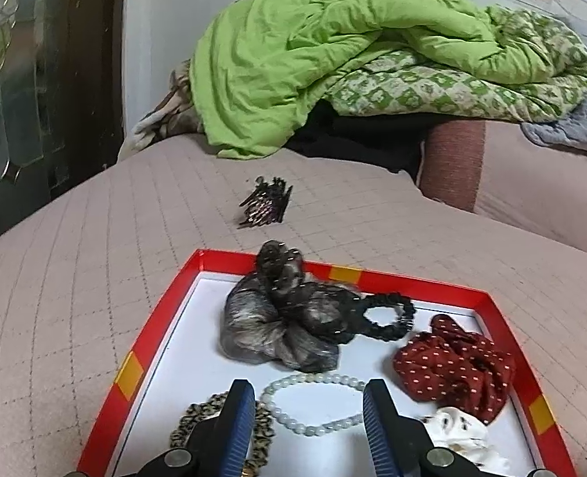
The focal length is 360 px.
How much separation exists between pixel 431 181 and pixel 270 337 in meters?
0.536

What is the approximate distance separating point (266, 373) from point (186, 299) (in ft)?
0.317

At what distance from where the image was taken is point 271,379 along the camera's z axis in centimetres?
21.2

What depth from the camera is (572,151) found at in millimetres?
537

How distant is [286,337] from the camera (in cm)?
21.3

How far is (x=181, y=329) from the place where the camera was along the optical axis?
0.812 feet

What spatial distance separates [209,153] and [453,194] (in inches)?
17.58

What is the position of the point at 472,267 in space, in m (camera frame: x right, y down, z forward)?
(0.215, 0.029, 0.393)

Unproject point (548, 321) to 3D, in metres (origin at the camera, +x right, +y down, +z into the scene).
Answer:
(0.281, 0.080, 0.313)

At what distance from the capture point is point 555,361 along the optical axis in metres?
0.258

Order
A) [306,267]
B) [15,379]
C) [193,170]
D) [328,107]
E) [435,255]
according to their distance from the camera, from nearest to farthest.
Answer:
[15,379] < [306,267] < [435,255] < [193,170] < [328,107]

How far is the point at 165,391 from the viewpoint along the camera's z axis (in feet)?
0.648

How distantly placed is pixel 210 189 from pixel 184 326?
290mm

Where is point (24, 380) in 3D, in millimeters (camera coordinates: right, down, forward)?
(-194, 90, 186)

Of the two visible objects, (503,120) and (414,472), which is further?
(503,120)

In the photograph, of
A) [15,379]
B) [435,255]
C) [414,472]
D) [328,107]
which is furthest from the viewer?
[328,107]

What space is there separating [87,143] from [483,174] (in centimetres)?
99.2

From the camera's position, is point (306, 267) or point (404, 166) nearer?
point (306, 267)

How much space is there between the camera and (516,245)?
18.77 inches

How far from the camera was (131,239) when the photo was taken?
0.371 m

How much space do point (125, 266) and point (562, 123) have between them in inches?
30.39

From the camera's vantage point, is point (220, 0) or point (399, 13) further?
point (220, 0)

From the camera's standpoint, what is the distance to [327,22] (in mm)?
595
